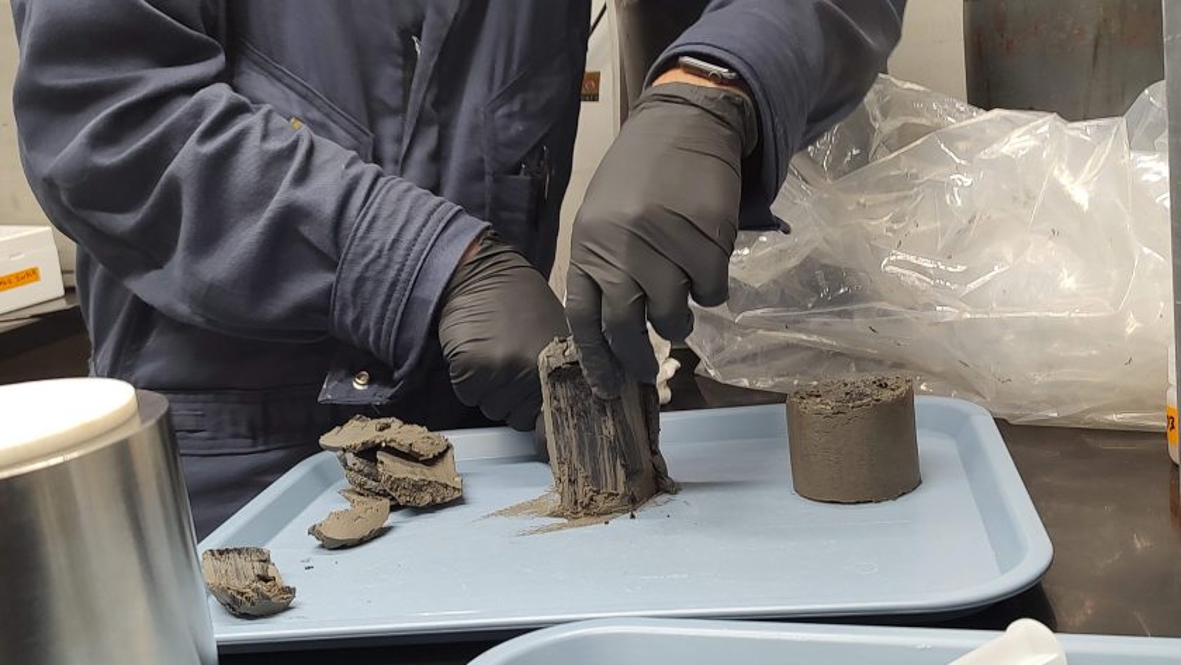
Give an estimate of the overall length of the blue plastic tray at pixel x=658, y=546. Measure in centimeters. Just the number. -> 44.3
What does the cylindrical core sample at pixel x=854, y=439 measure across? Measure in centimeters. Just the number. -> 7.1
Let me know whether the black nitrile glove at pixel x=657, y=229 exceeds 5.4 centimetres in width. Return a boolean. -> true
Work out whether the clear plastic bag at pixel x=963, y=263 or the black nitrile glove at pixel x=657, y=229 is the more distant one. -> clear plastic bag
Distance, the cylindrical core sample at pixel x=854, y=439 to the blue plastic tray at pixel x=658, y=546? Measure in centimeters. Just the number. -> 12.6
